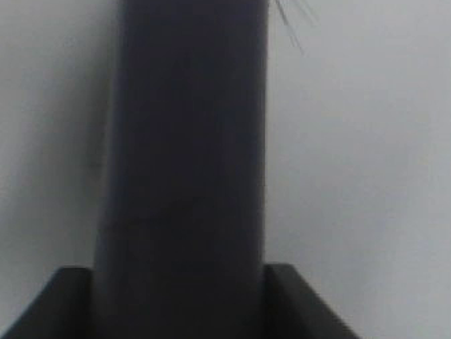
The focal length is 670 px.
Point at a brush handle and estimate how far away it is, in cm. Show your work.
Pixel: (178, 264)
Opposite edges: (108, 163), (263, 166)
Apparent size = sqrt((263 - 108)^2 + (166 - 163)^2) = 155 px
True size ≈ 2.4 cm
Depth = focal length * true size / apparent size = 670 * 2.4 / 155 = 10.4 cm
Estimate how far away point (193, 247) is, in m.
0.098
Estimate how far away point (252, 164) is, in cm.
10.5
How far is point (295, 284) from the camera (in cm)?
10.9
